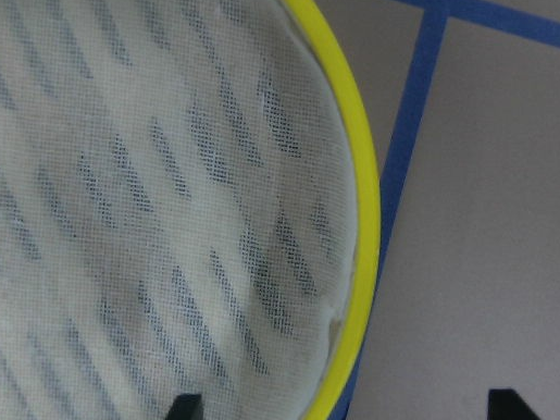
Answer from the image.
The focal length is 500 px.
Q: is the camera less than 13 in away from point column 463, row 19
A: yes
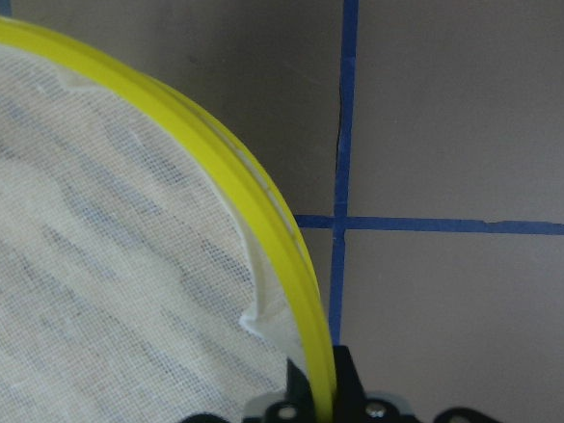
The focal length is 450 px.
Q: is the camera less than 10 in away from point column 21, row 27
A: yes
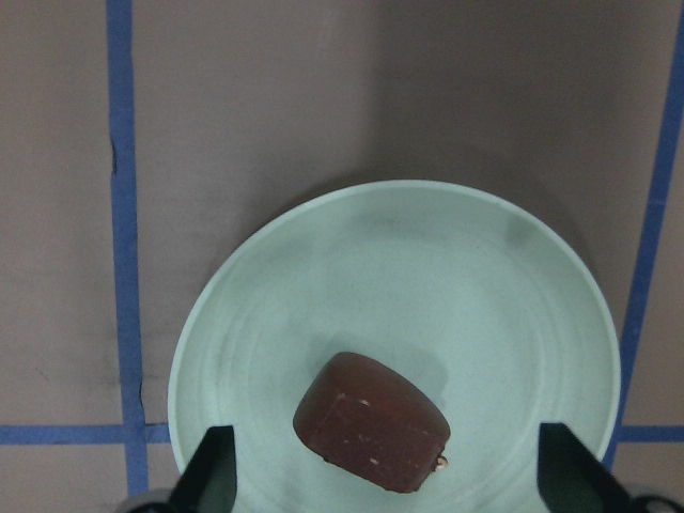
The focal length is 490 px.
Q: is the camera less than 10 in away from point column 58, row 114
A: yes
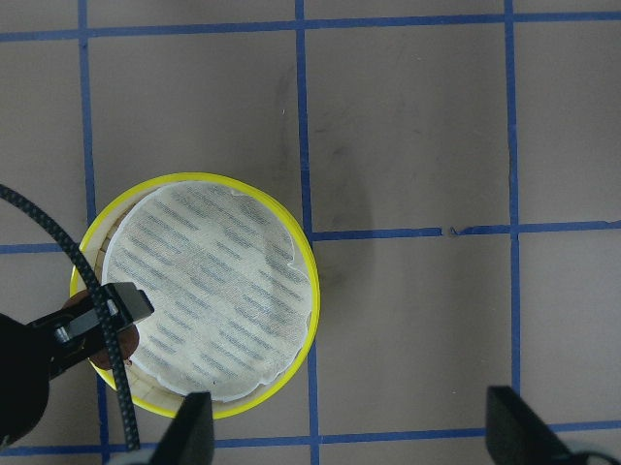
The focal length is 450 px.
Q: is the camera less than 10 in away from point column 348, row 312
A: no
